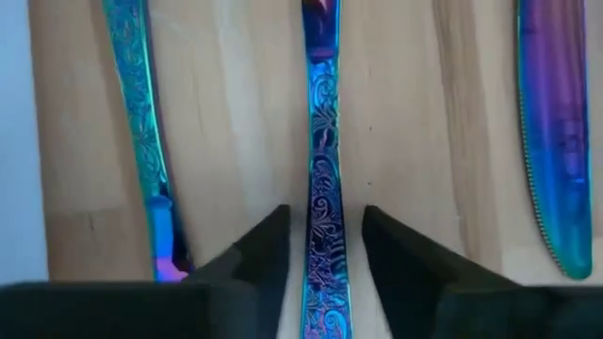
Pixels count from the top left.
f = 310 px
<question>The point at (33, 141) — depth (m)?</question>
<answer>Estimated at 0.102 m.</answer>
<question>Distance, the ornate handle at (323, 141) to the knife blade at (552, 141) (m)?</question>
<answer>Around 0.073 m.</answer>
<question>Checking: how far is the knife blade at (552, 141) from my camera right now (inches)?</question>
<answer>The camera is 3.8 in from the knife blade at (552, 141).</answer>
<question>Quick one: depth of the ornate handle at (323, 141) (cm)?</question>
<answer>9.8 cm or so.</answer>
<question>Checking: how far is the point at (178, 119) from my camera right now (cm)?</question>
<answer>About 10.0 cm from the camera.</answer>
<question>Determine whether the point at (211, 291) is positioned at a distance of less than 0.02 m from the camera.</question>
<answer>Nope</answer>
